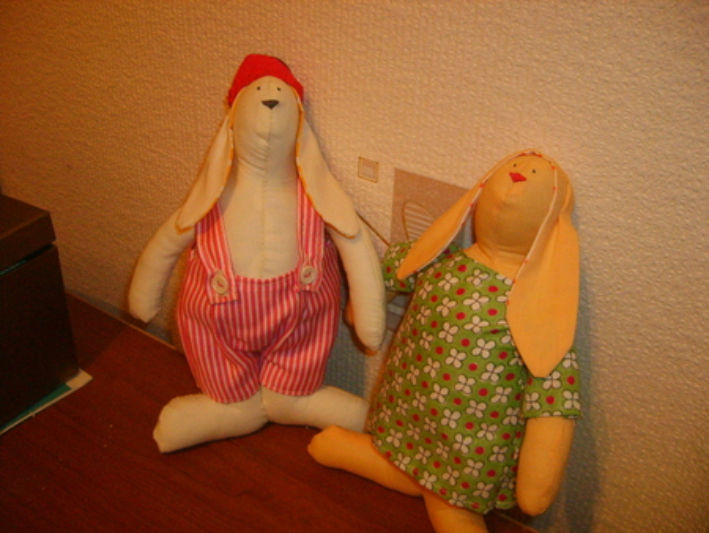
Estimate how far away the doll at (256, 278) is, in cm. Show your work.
Opposite edges: (246, 55), (284, 424)
Physical size ~ 29.7 cm
Size in pixels = sqrt((284 - 246)**2 + (424 - 55)**2) = 371 px
Focal length ~ 720 px
Depth = focal length * physical size / size in pixels = 720 * 29.7 / 371 = 57.6 cm
